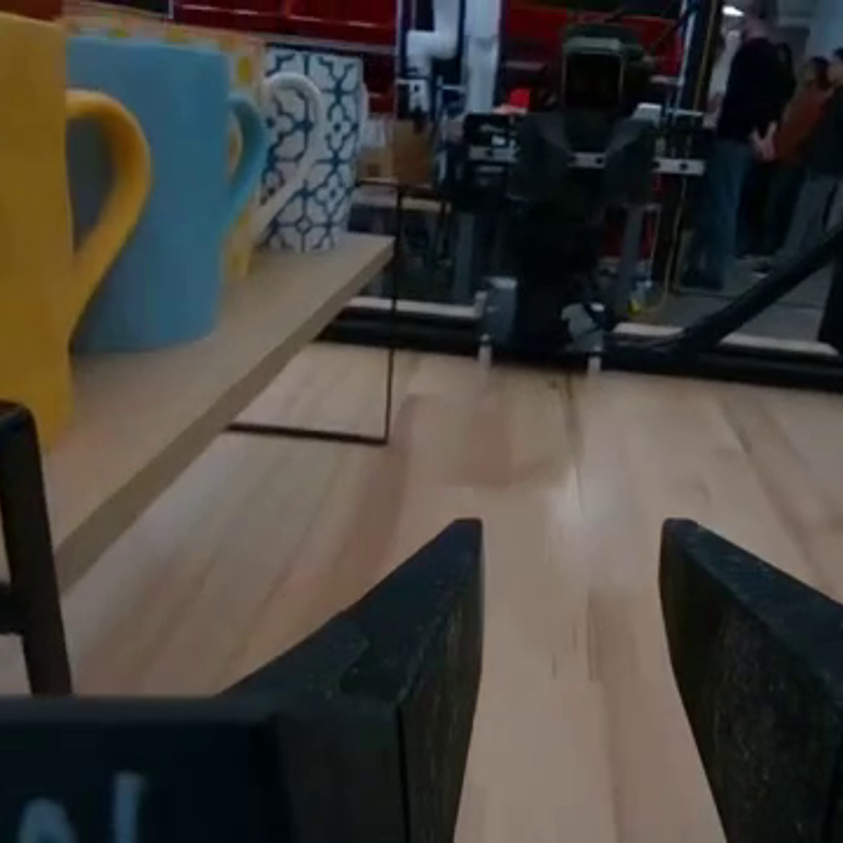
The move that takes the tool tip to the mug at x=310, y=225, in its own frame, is 127mm left, 18mm up and 341mm forward.
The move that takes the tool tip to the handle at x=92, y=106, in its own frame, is 125mm left, 68mm up and 123mm forward.
